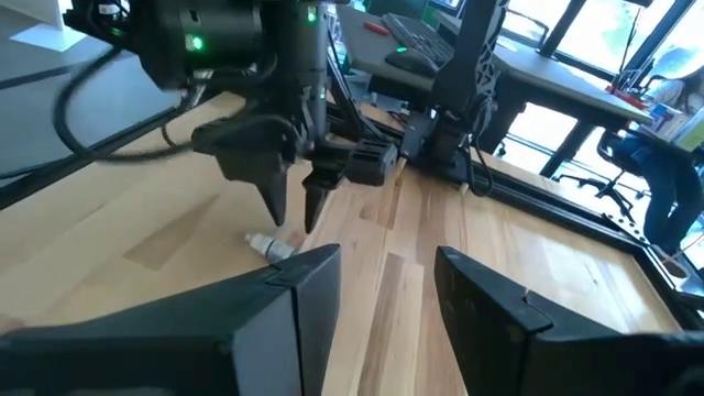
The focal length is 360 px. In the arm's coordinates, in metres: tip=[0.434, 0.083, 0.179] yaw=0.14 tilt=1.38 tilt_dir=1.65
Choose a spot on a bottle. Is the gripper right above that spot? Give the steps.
Bottle: pixel (275, 249)
Going straight down, the gripper lands: below the image
Error right in the image ≈ -0.042 m
Error up in the image ≈ 0.182 m
Image right, in the arm's axes = (cos(yaw), sin(yaw)) = (cos(0.14), sin(0.14)) = (0.990, 0.140)
Image up, in the arm's axes = (-sin(yaw), cos(yaw)) = (-0.140, 0.990)
Move = error right × image right + error up × image up = -0.042 × (0.990, 0.140) + 0.182 × (-0.140, 0.990) = (-0.067, 0.174) m
New position = tip + move = (0.434, 0.083) + (-0.067, 0.174) = (0.367, 0.257) m
Distance to move = √((-0.067)² + 0.174²) = 0.186 m
Lined up (within 0.02 m)? 0.186 ≥ 0.02, so no
